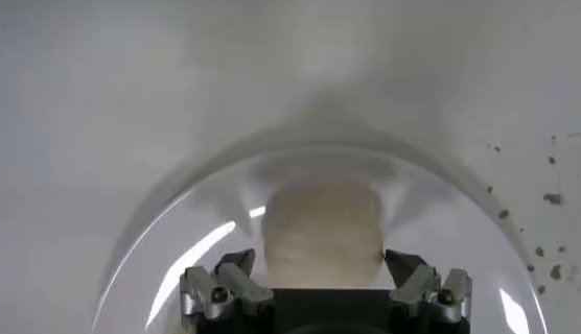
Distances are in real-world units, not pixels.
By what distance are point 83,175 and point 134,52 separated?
0.097 meters

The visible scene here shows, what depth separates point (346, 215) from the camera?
0.798 feet

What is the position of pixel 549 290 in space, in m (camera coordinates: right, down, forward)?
(0.198, 0.095, 0.252)

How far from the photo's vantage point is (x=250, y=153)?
0.834ft

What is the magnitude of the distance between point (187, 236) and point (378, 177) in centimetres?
14.0

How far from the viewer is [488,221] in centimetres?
23.7

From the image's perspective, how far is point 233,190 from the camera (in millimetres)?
243

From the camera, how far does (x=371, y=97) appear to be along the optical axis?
0.845 ft

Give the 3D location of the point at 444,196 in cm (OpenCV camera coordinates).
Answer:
(10.9, 2.1, 23.9)

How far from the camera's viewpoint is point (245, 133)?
25.5cm

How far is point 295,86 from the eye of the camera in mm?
258

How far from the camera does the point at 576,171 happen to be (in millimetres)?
257

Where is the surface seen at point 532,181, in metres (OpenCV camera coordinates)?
(0.185, 0.011, 0.256)

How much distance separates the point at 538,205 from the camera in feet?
0.837

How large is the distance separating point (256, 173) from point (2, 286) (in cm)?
19.7

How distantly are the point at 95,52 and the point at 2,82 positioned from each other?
2.70 inches

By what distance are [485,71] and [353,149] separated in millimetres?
125

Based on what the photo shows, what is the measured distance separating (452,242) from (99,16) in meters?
0.305
